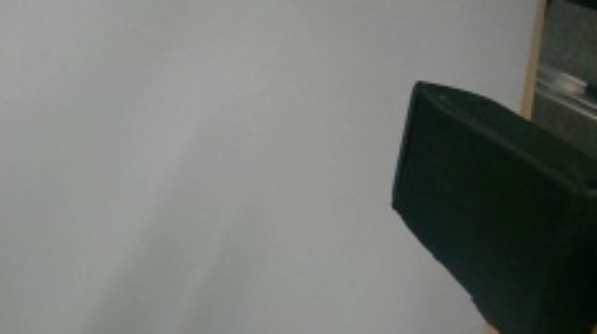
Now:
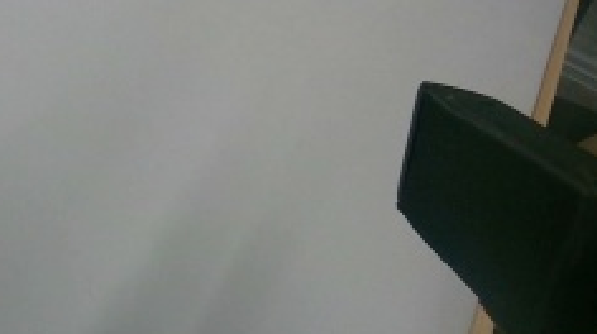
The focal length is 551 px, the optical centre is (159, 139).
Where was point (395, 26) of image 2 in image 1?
[358, 100]
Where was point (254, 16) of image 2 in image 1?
[205, 98]
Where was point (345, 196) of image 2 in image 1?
[315, 316]
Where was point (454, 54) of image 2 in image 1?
hidden
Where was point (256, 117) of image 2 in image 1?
[213, 225]
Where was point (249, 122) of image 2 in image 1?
[205, 232]
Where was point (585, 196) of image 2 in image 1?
on the gripper
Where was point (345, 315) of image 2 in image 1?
out of view
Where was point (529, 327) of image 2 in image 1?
on the gripper
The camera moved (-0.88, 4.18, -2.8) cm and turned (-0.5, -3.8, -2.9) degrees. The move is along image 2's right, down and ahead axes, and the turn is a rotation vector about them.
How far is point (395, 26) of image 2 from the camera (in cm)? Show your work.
Match in image 1: (358, 100)
Lens distortion: small
Corrected for the turn = (358, 100) rotated by (0.5, 3.8, 2.9) degrees = (402, 105)
Parallax in y = 105 − 26 = 79 px
Pixels from centre = 105 − 139 = -34 px
Depth = (focal length × move down − pixels from centre × move ahead) ÷ parallax = (551 × 4.18 − (-34) × (-2.8)) ÷ 79 = (2303.18 − 95.2) ÷ 79 = 2207.98 ÷ 79 = 27.9 cm
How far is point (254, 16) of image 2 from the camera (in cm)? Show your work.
Match in image 1: (205, 98)
Lens distortion: small
Corrected for the turn = (205, 98) rotated by (0.5, 3.8, 2.9) degrees = (244, 96)
Parallax in y = 96 − 16 = 80 px
Pixels from centre = 96 − 139 = -43 px
Depth = (focal length × move down − pixels from centre × move ahead) ÷ parallax = (551 × 4.18 − (-43) × (-2.8)) ÷ 80 = (2303.18 − 120.4) ÷ 80 = 2182.78 ÷ 80 = 27.3 cm
